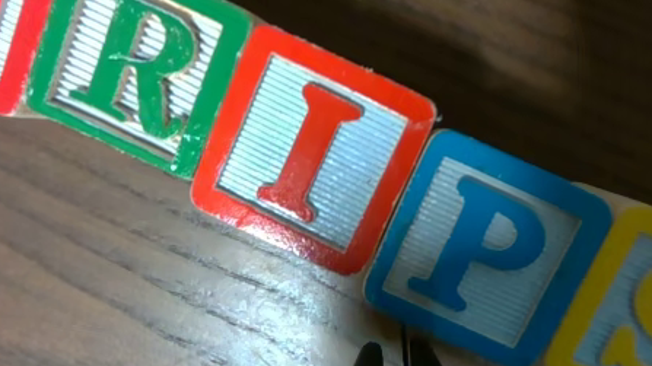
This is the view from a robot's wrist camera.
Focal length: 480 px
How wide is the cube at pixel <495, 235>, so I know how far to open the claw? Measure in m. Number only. 0.029
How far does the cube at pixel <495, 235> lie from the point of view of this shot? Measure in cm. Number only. 7.1
